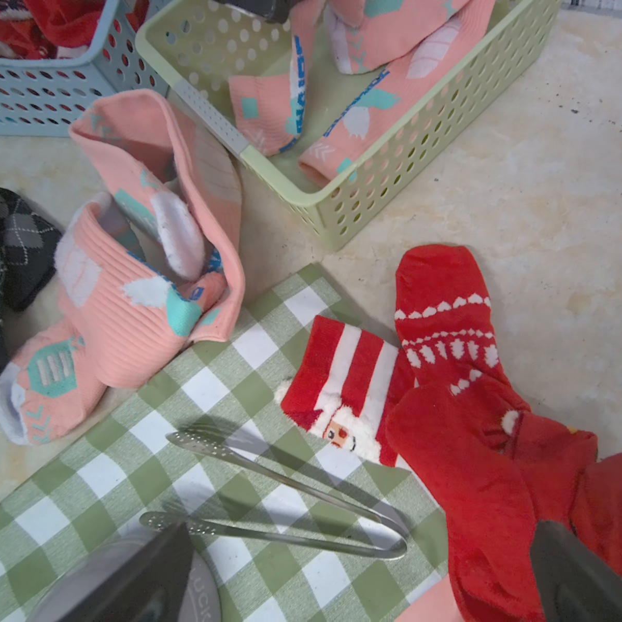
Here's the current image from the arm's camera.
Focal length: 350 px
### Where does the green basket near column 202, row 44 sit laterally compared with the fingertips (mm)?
Around 138mm left.

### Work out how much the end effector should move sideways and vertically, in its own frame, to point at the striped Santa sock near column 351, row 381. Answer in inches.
Shift 0.4in left and 1.9in down.

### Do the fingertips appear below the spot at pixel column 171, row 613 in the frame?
No.

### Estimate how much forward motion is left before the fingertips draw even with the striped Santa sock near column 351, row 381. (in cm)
Approximately 13.9cm.

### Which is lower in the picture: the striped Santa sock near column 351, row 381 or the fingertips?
The fingertips are lower in the picture.

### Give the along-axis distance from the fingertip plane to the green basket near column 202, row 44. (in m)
Around 0.296m to go.

